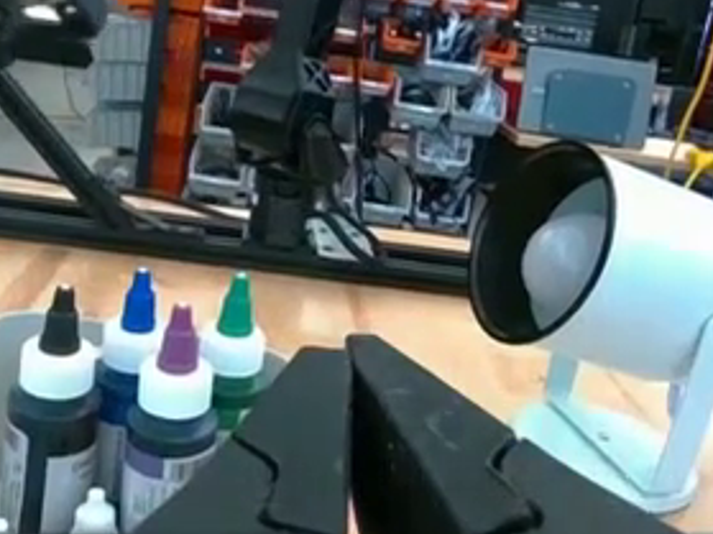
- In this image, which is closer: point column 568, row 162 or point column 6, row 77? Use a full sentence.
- Point column 568, row 162 and point column 6, row 77 differ in depth, and the closer of them is point column 568, row 162.
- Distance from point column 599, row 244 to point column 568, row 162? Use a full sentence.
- The actual distance between point column 568, row 162 and point column 599, row 244 is close to 5.2 centimetres.
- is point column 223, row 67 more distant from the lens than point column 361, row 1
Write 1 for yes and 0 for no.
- 1
